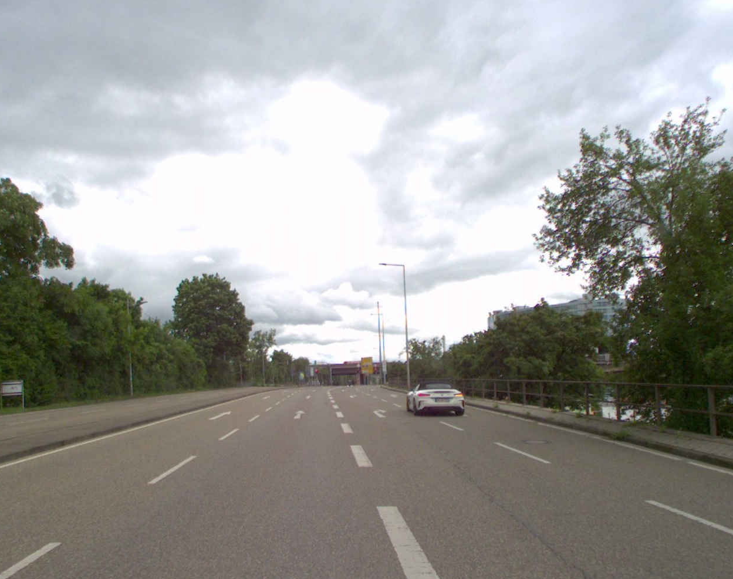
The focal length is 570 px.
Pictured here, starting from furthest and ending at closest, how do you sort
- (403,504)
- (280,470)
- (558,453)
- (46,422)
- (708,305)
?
(46,422) > (708,305) > (558,453) > (280,470) > (403,504)

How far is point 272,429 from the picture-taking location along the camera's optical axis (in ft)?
54.9

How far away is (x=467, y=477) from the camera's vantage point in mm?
8400

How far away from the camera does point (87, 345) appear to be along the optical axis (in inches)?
1360

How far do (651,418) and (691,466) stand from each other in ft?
24.9

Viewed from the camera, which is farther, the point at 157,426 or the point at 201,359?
the point at 201,359

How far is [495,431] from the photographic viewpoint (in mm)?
15150

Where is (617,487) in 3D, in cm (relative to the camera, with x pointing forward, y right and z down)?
(759, 332, 262)

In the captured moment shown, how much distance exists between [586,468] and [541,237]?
9.45m

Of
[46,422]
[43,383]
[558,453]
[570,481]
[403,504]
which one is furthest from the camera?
[43,383]

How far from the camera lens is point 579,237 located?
1594cm

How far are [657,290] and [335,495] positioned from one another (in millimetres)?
9507

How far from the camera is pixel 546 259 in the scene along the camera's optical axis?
1724cm

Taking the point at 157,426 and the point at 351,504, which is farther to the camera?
the point at 157,426

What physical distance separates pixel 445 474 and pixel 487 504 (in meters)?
2.00

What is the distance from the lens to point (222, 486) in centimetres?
764

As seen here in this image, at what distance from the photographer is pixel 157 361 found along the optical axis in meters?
56.7

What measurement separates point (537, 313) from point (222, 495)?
92.1ft

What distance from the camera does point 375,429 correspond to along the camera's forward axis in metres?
16.0

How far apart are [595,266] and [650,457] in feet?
26.0

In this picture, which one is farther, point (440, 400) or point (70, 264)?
point (70, 264)

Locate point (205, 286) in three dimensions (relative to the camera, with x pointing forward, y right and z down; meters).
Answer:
(76.99, -22.23, -0.30)

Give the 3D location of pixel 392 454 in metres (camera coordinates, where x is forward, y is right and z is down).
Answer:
(10.81, 0.49, 3.18)
